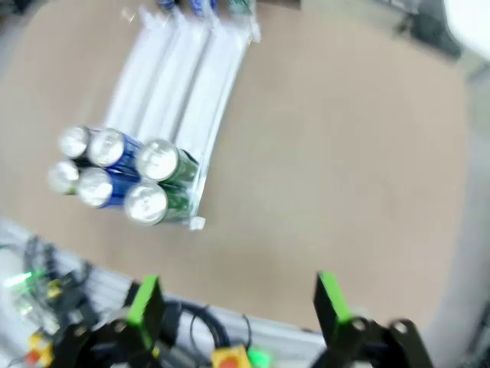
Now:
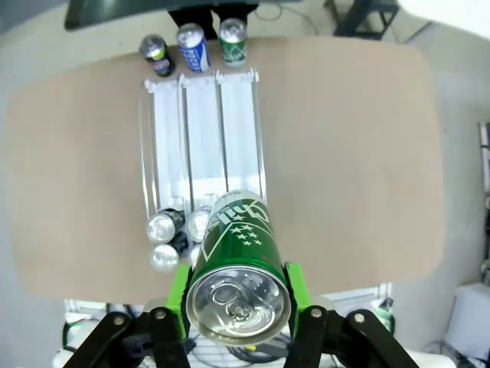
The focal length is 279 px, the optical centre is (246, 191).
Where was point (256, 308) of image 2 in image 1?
moved
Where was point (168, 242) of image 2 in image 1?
[75, 159]
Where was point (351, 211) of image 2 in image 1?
[322, 221]
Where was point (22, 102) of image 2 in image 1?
[38, 11]
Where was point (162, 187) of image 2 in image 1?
[111, 115]
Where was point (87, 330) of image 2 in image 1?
[3, 255]
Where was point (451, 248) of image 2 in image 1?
[436, 332]
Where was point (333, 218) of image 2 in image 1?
[294, 221]
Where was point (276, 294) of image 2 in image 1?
moved
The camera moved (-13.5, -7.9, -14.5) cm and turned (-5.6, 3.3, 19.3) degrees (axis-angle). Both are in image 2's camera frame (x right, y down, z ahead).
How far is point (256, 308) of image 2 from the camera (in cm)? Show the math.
Same point in image 1: it moved, so can't triangulate
Depth ≈ 11.4 cm
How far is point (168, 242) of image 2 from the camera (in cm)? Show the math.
Same point in image 1: (75, 159)
Lens distortion: too large to triangulate
Depth ≈ 47.6 cm
